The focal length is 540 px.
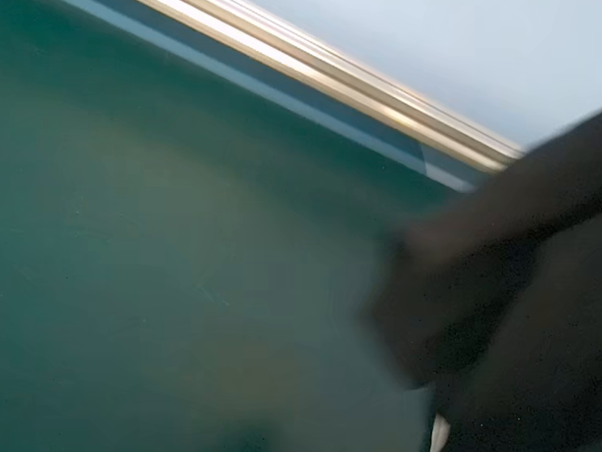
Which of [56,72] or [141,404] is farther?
[56,72]

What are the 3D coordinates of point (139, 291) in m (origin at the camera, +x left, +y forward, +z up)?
(0.107, 0.358, -0.042)

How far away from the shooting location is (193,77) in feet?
1.648

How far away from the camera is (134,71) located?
473 millimetres

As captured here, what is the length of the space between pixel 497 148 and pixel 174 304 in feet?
1.200

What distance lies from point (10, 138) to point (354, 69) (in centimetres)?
29.6

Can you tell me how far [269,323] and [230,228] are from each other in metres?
0.079

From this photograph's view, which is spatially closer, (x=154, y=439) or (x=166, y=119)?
(x=154, y=439)

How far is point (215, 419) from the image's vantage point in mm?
331

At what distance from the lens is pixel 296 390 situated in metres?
0.366

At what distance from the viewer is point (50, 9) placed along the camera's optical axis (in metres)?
0.470

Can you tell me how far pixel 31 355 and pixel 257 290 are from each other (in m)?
0.155

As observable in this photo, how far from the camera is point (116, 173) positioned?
0.405 meters

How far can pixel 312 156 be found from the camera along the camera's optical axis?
0.516m

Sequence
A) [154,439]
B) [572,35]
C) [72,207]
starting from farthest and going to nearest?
[572,35] > [72,207] > [154,439]

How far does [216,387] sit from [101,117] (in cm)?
21.9

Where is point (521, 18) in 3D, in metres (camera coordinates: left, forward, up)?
(-0.206, 0.510, 0.179)

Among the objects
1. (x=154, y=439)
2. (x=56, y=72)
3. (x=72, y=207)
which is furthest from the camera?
(x=56, y=72)

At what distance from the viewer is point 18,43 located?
1.419 feet

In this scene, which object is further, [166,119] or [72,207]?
[166,119]

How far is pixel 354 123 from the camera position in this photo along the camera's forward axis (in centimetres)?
57.0

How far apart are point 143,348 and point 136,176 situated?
13.1cm

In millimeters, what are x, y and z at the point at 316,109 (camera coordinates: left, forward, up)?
(-16, 559, 109)
